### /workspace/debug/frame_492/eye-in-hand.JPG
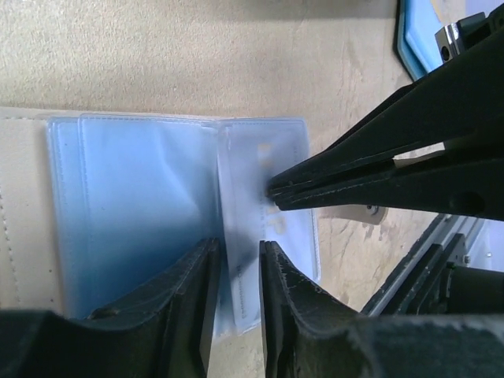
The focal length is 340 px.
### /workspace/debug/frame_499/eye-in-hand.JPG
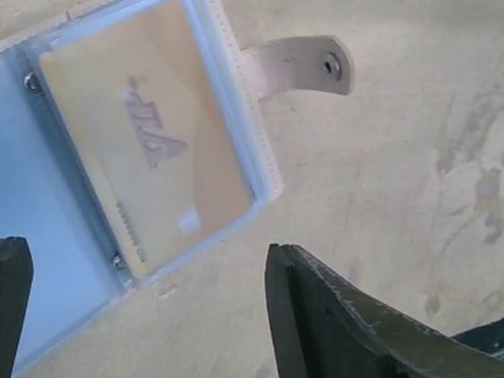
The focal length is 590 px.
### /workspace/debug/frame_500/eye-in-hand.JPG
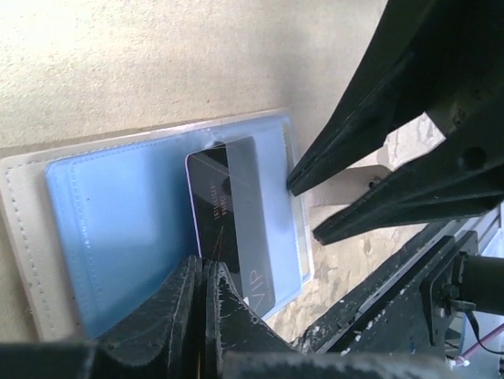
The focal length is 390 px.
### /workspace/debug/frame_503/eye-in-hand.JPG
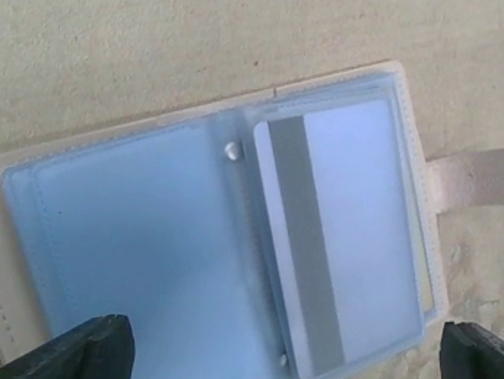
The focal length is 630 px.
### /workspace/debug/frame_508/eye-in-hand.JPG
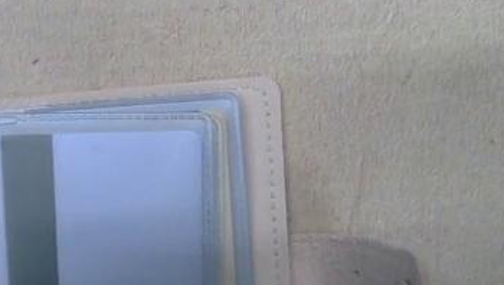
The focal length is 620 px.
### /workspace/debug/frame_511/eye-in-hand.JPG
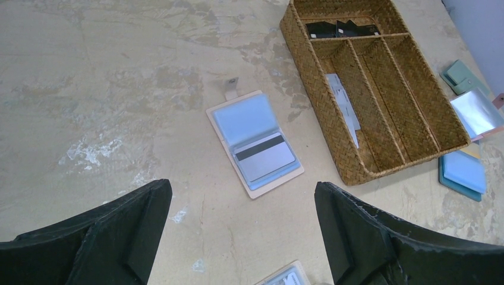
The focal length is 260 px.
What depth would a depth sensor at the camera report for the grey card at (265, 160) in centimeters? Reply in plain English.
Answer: Seen from the camera, the grey card at (265, 160) lies at a depth of 40.1 centimetres.
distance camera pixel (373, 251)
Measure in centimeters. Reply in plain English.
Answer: Along the camera's viewing axis, pixel (373, 251) is 7.9 centimetres out.
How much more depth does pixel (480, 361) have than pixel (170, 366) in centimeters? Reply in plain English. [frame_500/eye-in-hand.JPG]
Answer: Depth-wise, pixel (480, 361) exceeds pixel (170, 366) by 52.2 centimetres.
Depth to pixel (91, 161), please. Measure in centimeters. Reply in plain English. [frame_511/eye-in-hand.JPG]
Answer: The depth of pixel (91, 161) is 34.5 centimetres.
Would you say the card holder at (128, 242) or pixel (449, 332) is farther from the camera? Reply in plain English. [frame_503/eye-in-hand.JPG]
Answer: Of the card holder at (128, 242) and pixel (449, 332), the camera is farther from the card holder at (128, 242).
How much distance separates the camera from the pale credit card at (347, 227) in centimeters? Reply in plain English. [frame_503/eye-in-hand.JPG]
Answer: By my estimate, the pale credit card at (347, 227) is 21.1 centimetres from the camera.
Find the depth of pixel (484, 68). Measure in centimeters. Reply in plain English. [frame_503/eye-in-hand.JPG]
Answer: The depth of pixel (484, 68) is 26.3 centimetres.
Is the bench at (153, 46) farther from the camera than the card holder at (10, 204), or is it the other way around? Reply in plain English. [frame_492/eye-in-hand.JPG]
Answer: Of the bench at (153, 46) and the card holder at (10, 204), the one farther from the camera is the bench.
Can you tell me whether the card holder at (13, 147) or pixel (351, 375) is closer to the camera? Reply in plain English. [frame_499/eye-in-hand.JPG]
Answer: Between the card holder at (13, 147) and pixel (351, 375), the one that comes first in depth is pixel (351, 375).
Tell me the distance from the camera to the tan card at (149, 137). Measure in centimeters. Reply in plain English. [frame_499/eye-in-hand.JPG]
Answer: Looking through the camera, the tan card at (149, 137) is about 20.4 centimetres away.
